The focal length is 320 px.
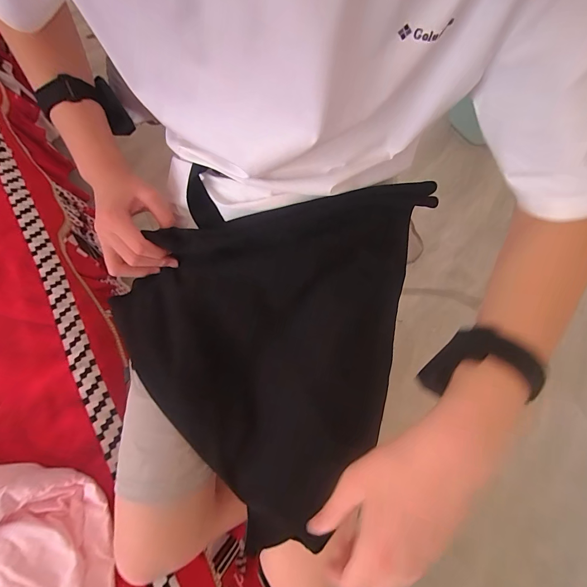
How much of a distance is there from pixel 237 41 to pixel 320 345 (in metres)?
0.292

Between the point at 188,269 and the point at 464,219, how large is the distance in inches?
43.68

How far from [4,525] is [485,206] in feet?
4.762

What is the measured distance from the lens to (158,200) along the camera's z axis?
1.302ft

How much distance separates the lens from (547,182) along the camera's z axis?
0.255 metres

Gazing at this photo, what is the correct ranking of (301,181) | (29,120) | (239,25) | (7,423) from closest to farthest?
(239,25), (301,181), (7,423), (29,120)

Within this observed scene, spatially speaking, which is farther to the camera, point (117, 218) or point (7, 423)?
point (7, 423)

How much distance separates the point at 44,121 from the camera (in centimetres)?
100.7

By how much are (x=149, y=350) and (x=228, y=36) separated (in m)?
0.317

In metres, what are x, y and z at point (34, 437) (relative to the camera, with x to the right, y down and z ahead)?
(-0.386, 0.215, 0.476)

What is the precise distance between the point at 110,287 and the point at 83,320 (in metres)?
0.194

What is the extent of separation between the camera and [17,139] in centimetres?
77.3

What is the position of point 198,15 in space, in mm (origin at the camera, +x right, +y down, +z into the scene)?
(-65, -190, 218)

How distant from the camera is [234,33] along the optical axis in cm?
22.2

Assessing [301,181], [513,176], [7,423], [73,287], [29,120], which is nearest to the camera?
[513,176]

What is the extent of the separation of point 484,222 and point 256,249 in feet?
3.501

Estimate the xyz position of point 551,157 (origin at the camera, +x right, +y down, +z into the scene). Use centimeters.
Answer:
(19.6, -10.4, 24.3)

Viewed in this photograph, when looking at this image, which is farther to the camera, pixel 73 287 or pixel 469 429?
pixel 73 287

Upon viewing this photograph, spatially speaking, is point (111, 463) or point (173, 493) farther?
point (111, 463)

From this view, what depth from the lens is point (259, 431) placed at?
37.7 cm

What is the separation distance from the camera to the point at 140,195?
38.5cm

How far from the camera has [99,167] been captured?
381mm

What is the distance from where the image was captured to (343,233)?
0.372m
